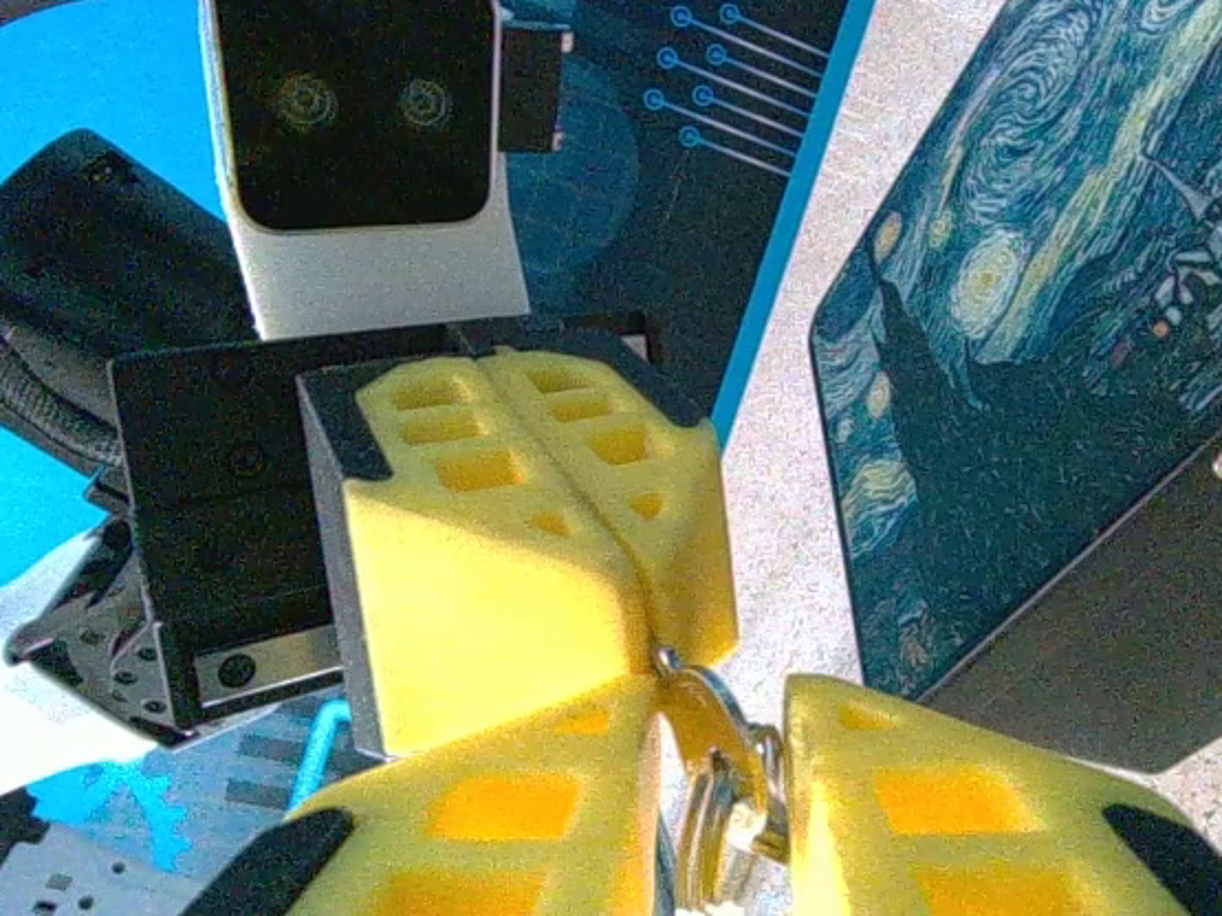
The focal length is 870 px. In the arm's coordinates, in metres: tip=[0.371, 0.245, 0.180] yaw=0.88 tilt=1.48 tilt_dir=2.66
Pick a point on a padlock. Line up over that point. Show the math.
Padlock: at (740, 782)
Where the gripper would land: (720, 716)
Error right in the picture ≈ 0.003 m
Error up in the picture ≈ -0.008 m
Picture right, in the arm's axes = (cos(yaw), sin(yaw)) = (cos(0.88), sin(0.88)) = (0.637, 0.771)
Picture up, in the arm's axes = (-sin(yaw), cos(yaw)) = (-0.771, 0.637)
Move = error right × picture right + error up × picture up = 0.003 × (0.637, 0.771) + (-0.008) × (-0.771, 0.637) = (0.008, -0.003) m
Goal = tip + move = (0.371, 0.245) + (0.008, -0.003) = (0.379, 0.242) m
Length of the move = √(0.008² + (-0.003)²) = 0.009 m
Lined up before the move (within 0.02 m)? 0.009 < 0.02, so yes
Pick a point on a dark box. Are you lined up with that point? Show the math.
Dark box: at (1104, 234)
Where the gripper would land: (720, 716)
Error right in the picture ≈ 0.029 m
Error up in the picture ≈ 0.121 m
Picture right, in the arm's axes = (cos(yaw), sin(yaw)) = (cos(0.88), sin(0.88)) = (0.637, 0.771)
Picture up, in the arm's axes = (-sin(yaw), cos(yaw)) = (-0.771, 0.637)
Move = error right × picture right + error up × picture up = 0.029 × (0.637, 0.771) + 0.121 × (-0.771, 0.637) = (-0.075, 0.099) m
Goal = tip + move = (0.371, 0.245) + (-0.075, 0.099) = (0.296, 0.344) m
Length of the move = √((-0.075)² + 0.099²) = 0.124 m
Lined up (within 0.02 m)? 0.124 ≥ 0.02, so no
